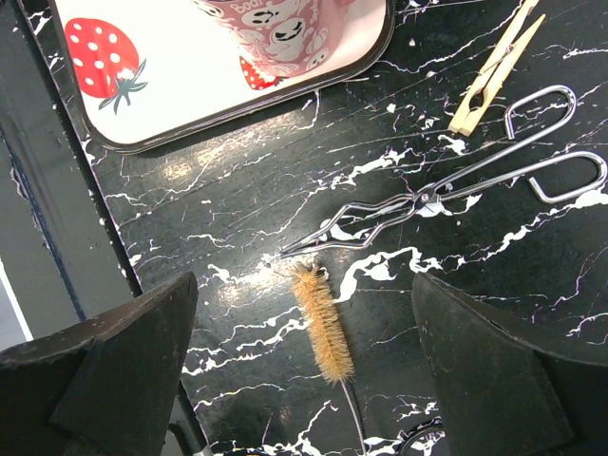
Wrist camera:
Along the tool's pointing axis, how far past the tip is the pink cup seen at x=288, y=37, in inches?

Approximately 5.8 in

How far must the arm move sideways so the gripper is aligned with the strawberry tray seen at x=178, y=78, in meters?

Left 0.104 m

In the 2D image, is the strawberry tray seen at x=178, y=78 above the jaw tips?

Yes

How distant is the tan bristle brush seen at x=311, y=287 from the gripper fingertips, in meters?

Approximately 0.132 m

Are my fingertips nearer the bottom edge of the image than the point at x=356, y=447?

No

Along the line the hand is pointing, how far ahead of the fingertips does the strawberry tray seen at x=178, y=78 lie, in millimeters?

Approximately 212 mm

